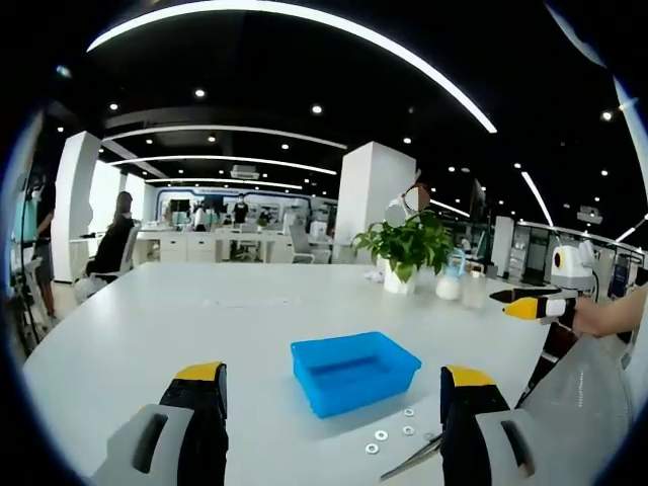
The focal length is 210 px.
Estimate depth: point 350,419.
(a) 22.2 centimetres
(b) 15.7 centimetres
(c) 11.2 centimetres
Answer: a
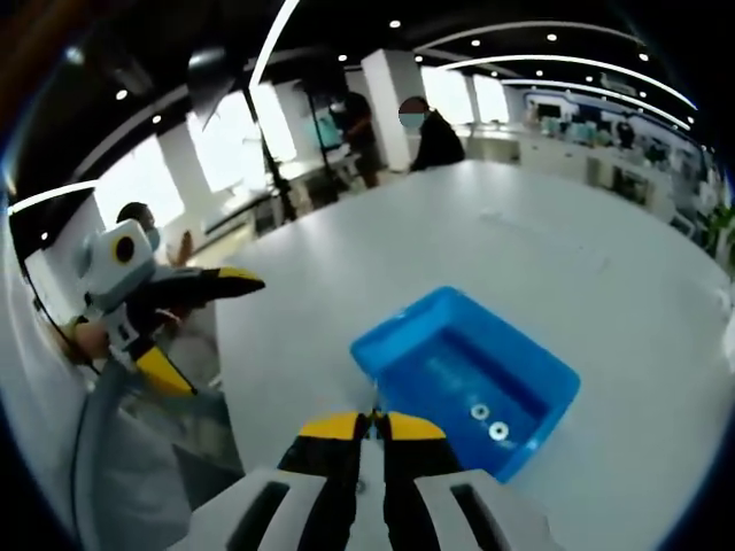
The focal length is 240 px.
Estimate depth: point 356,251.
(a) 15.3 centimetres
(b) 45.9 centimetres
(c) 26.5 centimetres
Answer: b
